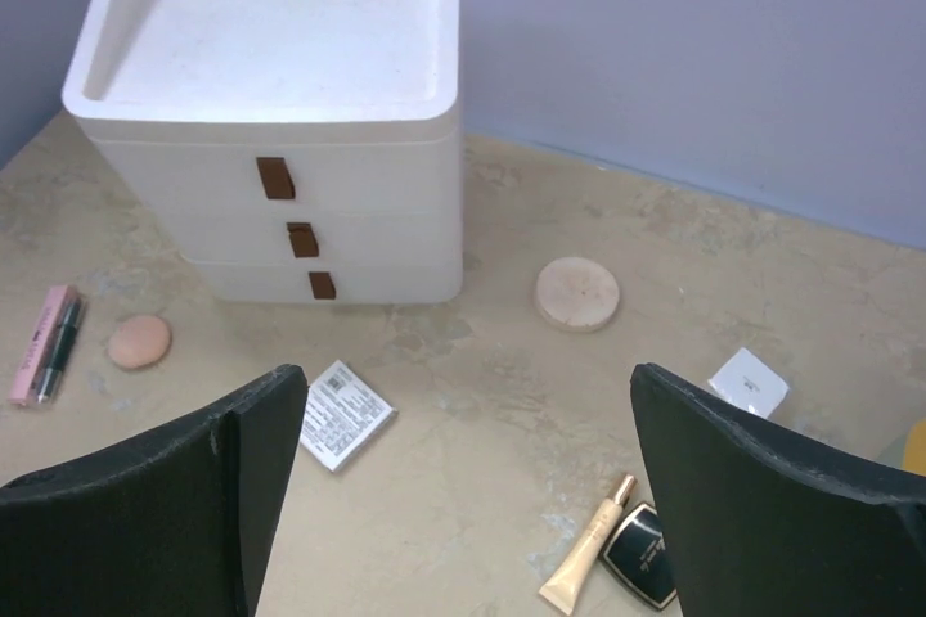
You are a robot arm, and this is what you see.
**Which of the gold cap at [624, 491] or the white lid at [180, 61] survives longer if the picture is cropped downward from its top?**
The gold cap

**With a gradient filter shading the lower part of the frame, which of the white lid or the gold cap at [624, 491] receives heavier shading?**
The gold cap

**If you extend the line from the gold cap at [624, 491] through the white lid beyond the white lid, does it keep heading left or right horizontally?**
Left

**Facing the lens head-on, would the white lid be off to your left or right?**
Right

**If the gold cap at [624, 491] were pushed to the left in the image, would it end up nearer the photo's centre?**
Yes

